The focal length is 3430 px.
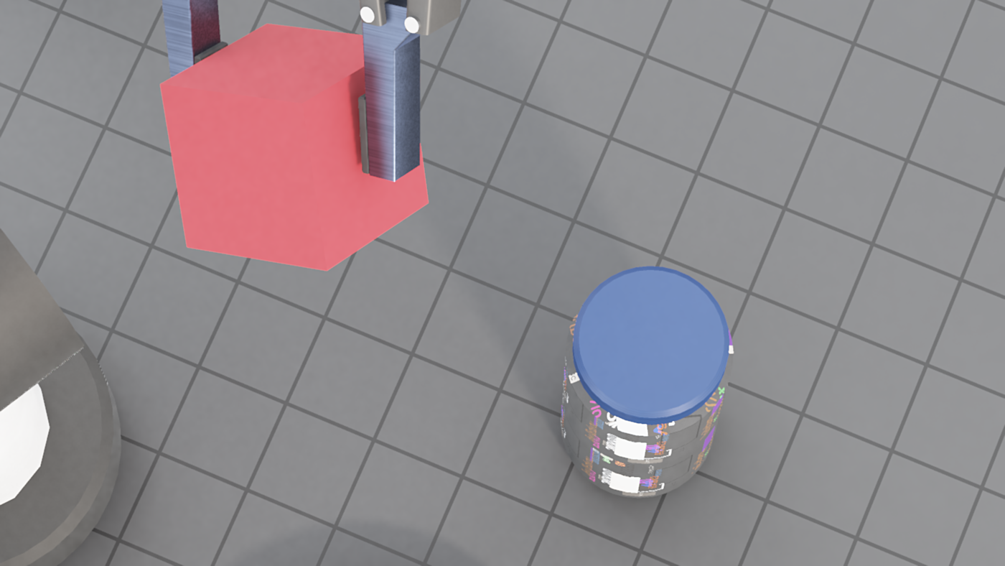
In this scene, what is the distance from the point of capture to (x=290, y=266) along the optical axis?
135.9cm

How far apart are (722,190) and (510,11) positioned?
0.113 meters

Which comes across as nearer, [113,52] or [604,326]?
[604,326]

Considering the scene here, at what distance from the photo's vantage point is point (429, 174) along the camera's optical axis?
1368mm

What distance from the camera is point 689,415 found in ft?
4.002

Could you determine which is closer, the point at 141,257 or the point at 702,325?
the point at 702,325

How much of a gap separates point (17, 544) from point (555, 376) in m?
0.219

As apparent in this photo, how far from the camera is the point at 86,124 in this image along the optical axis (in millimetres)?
1374

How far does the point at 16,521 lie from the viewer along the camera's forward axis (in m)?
1.296

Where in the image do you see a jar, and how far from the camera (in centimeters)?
(644, 381), 120.6 centimeters

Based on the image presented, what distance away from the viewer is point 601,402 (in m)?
1.209

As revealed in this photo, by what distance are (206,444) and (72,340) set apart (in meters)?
0.195

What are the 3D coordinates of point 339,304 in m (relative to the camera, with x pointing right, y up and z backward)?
(-0.064, -0.008, -1.355)

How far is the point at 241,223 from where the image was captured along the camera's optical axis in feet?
3.259

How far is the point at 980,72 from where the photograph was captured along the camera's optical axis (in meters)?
1.379

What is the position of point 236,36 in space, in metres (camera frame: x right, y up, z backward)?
(-0.107, 0.099, -1.383)

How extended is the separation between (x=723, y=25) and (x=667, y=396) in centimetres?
23.3
